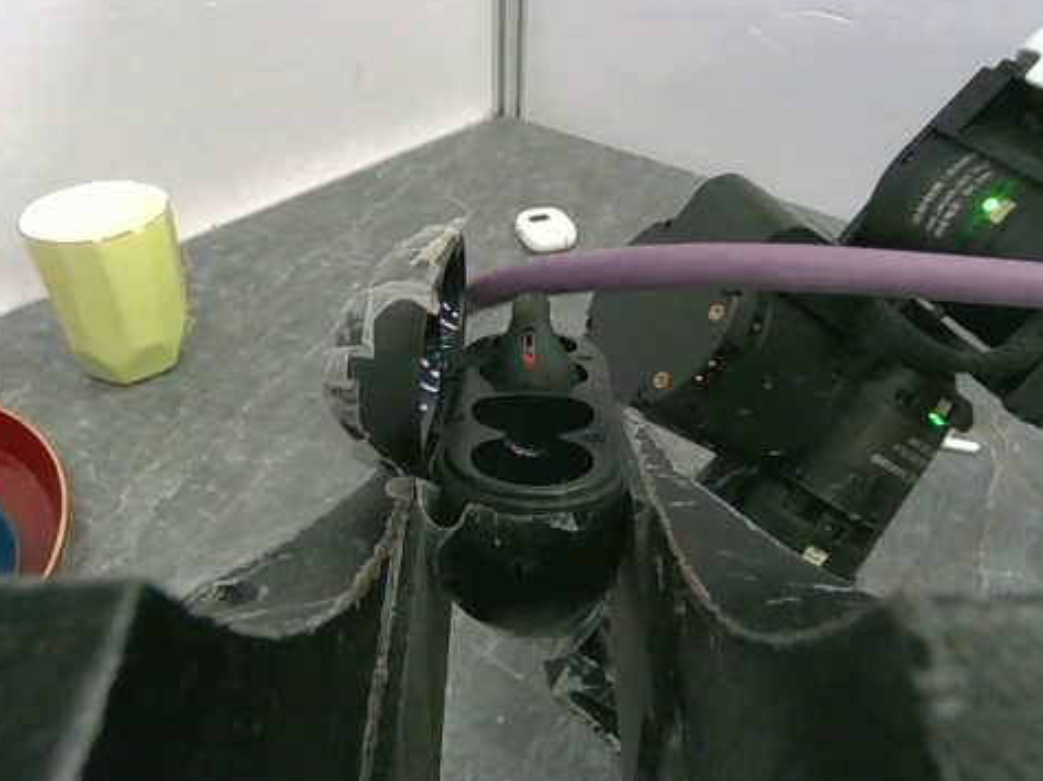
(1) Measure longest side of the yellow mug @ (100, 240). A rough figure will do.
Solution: Judging from the image, the yellow mug @ (100, 240) is about 128 mm long.
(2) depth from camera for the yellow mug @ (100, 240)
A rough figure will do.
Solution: The yellow mug @ (100, 240) sits 486 mm from the camera.
